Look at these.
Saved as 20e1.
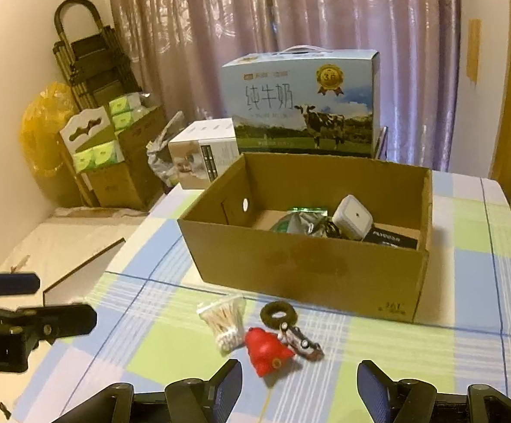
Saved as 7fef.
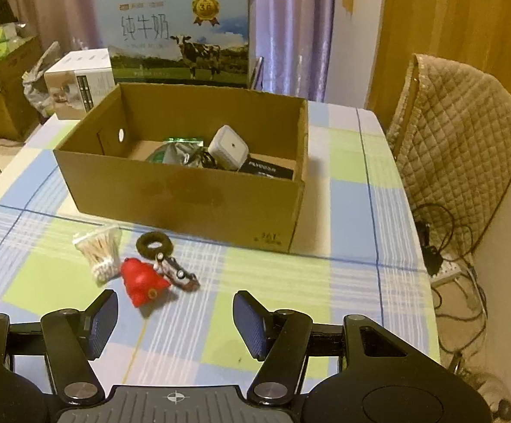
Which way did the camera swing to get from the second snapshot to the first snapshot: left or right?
Left
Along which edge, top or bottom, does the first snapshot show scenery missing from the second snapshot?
Top
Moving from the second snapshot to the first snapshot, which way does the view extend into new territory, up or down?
Up
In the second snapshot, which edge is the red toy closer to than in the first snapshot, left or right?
Left
